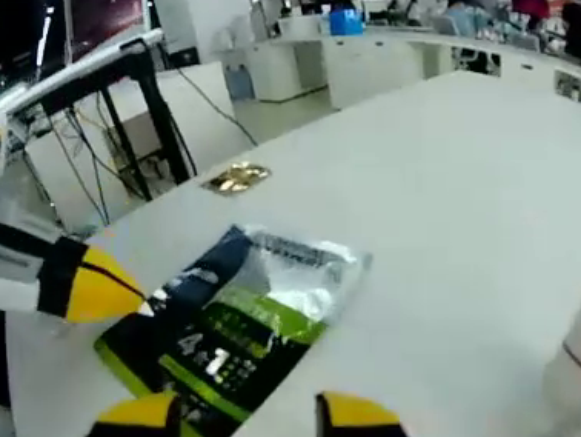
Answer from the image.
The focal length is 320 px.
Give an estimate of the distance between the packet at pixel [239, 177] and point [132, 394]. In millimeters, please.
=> 254 mm.
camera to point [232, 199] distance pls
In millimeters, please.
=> 314 mm.
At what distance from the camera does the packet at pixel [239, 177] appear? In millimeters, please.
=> 352 mm.
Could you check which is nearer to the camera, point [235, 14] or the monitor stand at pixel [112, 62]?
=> The monitor stand at pixel [112, 62].
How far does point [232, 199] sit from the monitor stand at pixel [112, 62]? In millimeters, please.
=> 249 mm.
